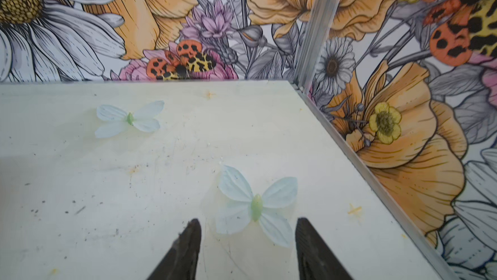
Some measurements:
Are the gripper fingertips closer than 70 centimeters to the printed butterfly at x=191, y=60? (Y/N) Answer: Y
